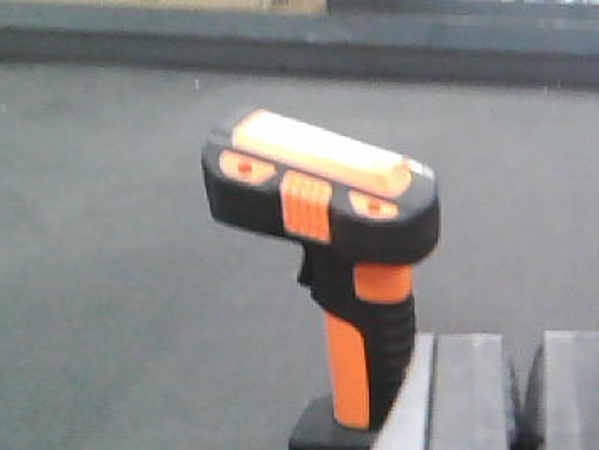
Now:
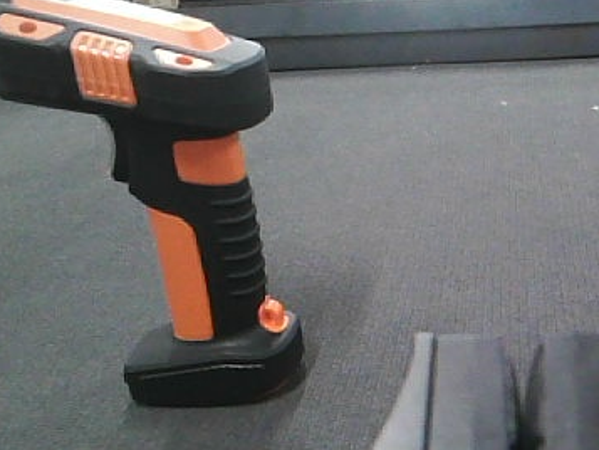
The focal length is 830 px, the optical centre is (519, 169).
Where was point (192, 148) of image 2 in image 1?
[369, 271]
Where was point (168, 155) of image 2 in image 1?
[349, 275]
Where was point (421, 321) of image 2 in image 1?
hidden
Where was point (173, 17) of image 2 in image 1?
[362, 152]
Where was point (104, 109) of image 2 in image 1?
[302, 240]
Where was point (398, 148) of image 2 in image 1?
[528, 193]
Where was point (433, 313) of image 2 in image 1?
hidden
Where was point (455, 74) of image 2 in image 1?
[585, 102]
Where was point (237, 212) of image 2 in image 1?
[400, 326]
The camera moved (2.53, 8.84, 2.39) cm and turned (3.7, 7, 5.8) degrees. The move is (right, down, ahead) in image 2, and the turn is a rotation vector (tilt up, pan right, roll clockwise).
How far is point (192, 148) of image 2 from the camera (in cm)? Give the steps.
In image 1: (369, 271)
Lens distortion: small
Without the rotation = (369, 271) rotated by (-3.7, -7, -5.8) degrees = (274, 350)
Parallax in y = 350 - 148 = 202 px
Pixels from centre = 350 - 169 = 181 px
Depth = (focal length * move down - pixels from centre * move ahead) / parallax = (830 * 8.84 - 181 * 2.39) / 202 = (7337.2 - 432.59) / 202 = 6904.61 / 202 = 34.2 cm
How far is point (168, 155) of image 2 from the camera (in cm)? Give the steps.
In image 1: (349, 275)
Lens distortion: small
Without the rotation = (349, 275) rotated by (-3.7, -7, -5.8) degrees = (253, 357)
Parallax in y = 357 - 155 = 202 px
Pixels from centre = 357 - 169 = 188 px
Depth = (focal length * move down - pixels from centre * move ahead) / parallax = (830 * 8.84 - 188 * 2.39) / 202 = (7337.2 - 449.32) / 202 = 6887.88 / 202 = 34.1 cm
